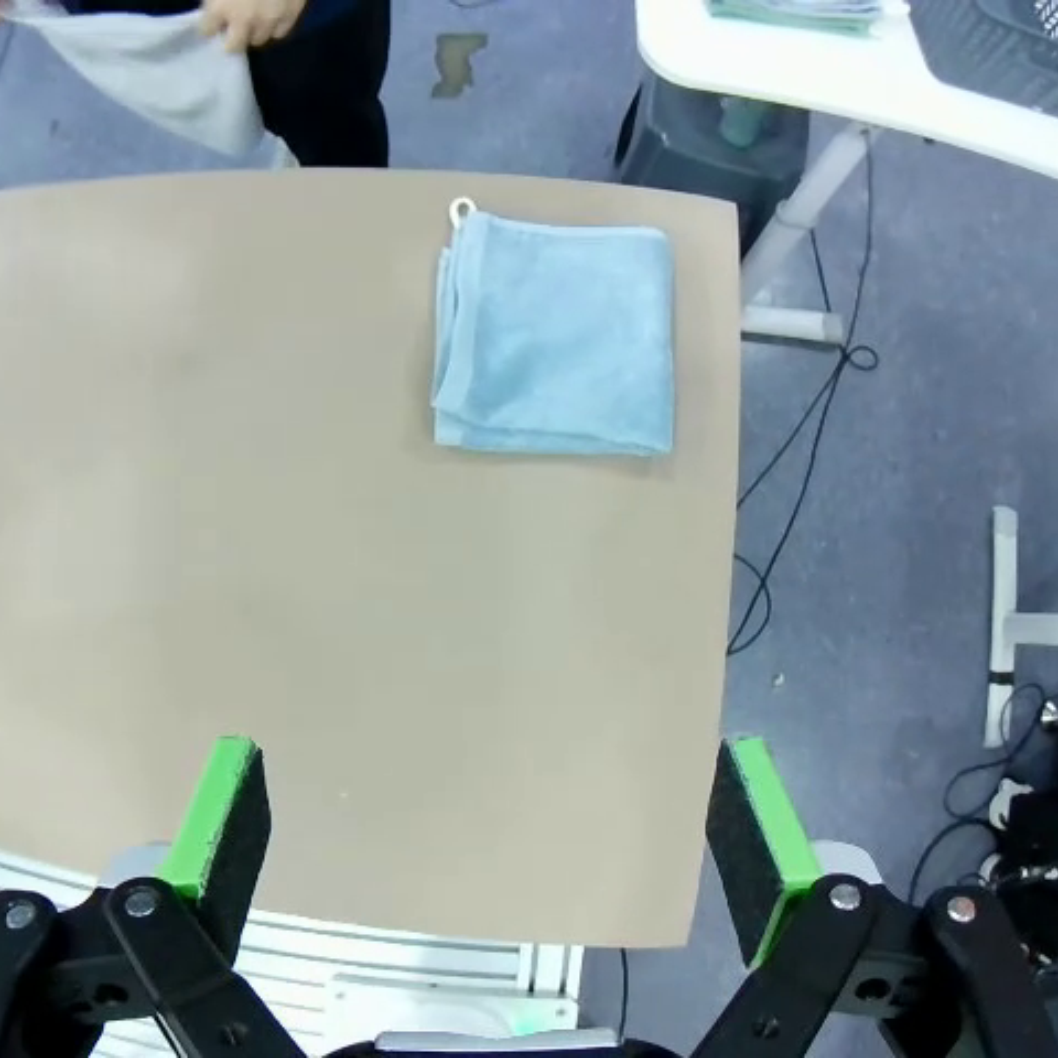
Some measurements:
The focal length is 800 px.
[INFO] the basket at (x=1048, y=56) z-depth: 506mm
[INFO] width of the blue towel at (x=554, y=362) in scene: 173mm
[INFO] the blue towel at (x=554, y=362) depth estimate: 562mm
